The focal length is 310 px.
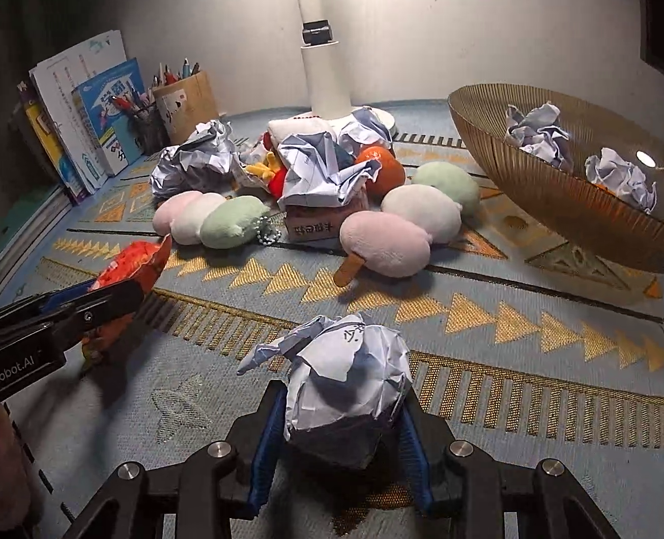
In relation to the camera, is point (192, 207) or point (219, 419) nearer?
point (219, 419)

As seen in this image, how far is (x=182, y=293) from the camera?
0.202 meters

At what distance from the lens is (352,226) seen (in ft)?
0.575

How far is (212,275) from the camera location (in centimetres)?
20.9

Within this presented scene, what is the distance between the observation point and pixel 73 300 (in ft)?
0.377

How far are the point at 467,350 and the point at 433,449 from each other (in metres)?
0.078

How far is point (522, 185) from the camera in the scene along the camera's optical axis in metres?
0.148

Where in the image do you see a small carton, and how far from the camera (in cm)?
(318,226), 20.7 cm

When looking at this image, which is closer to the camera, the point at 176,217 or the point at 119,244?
the point at 176,217

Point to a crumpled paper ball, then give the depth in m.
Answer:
[346,381], 0.091 m

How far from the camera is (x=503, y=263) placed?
6.88 inches

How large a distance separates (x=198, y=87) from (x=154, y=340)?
0.416 meters

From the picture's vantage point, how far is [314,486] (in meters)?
0.104

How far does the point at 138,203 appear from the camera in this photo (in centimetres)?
34.4

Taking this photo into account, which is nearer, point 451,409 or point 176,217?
point 451,409

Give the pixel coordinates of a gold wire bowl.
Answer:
(588, 203)

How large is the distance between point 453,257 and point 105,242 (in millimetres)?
353

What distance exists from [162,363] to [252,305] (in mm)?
66

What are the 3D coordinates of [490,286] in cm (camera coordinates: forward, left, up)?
(16.4, -9.1, -0.7)

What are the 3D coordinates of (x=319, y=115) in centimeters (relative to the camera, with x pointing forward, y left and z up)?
(36.4, 1.6, 19.7)
